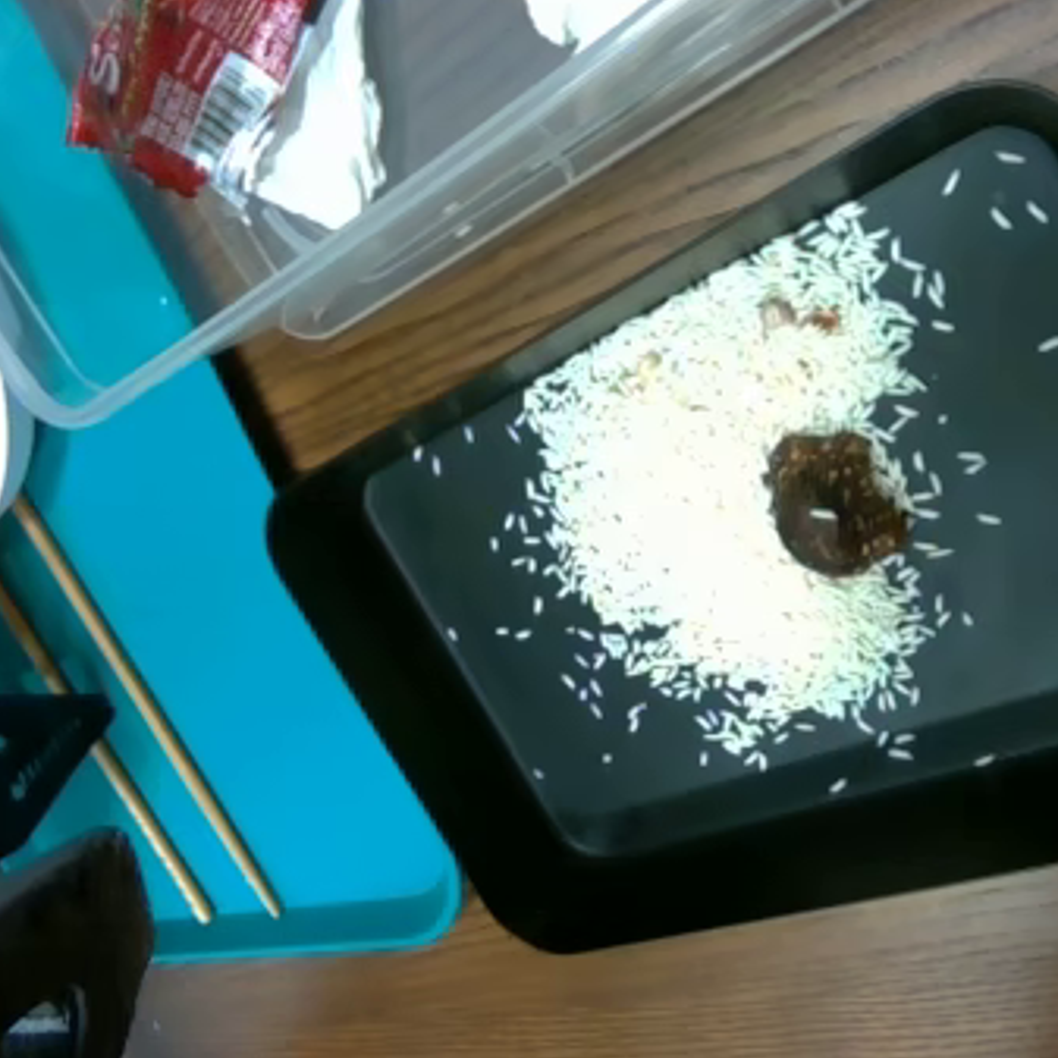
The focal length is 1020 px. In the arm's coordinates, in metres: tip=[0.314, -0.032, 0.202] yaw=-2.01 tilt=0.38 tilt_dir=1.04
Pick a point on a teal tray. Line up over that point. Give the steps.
Teal tray: pixel (145, 485)
Where the gripper would land: (915, 367)
Gap right in the picture ~ -0.294 m
Gap up in the picture ~ -0.078 m
Picture right, in the arm's axes = (cos(yaw), sin(yaw)) = (cos(-2.01), sin(-2.01)) = (-0.425, -0.905)
Picture up, in the arm's axes = (-sin(yaw), cos(yaw)) = (0.905, -0.425)
Move = gap right * picture right + gap up * picture up = -0.294 * (-0.425, -0.905) + (-0.078) * (0.905, -0.425) = (0.054, 0.299) m
Goal = tip + move = (0.314, -0.032) + (0.054, 0.299) = (0.368, 0.267) m
Length of the move = sqrt(0.054**2 + 0.299**2) = 0.304 m
Lined up before moving (within 0.02 m)? 0.304 >= 0.02, so no
